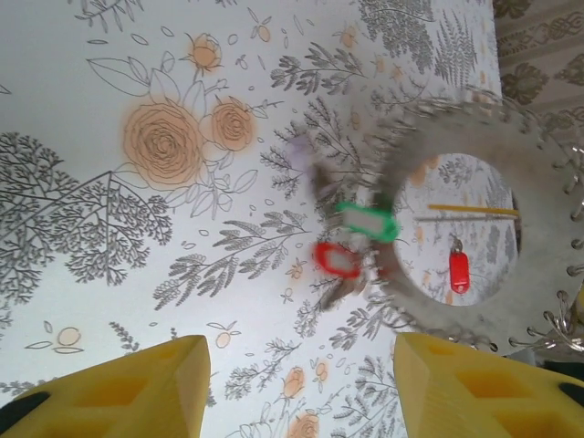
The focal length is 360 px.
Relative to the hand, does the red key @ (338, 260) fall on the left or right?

Compared with the jaws, the red key @ (338, 260) is off to the right.

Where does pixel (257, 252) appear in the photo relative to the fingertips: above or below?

In the photo, pixel (257, 252) is above the fingertips.

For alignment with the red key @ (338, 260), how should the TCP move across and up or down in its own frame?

The in-plane displacement from the gripper axis to the red key @ (338, 260) amounts to 2.7 centimeters to the right and 6.0 centimeters down.

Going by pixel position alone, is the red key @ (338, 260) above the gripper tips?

Yes.

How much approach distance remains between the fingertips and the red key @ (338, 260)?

Along the gripper's pointing direction, the red key @ (338, 260) lies ahead of the fingertips by 13.8 centimeters.

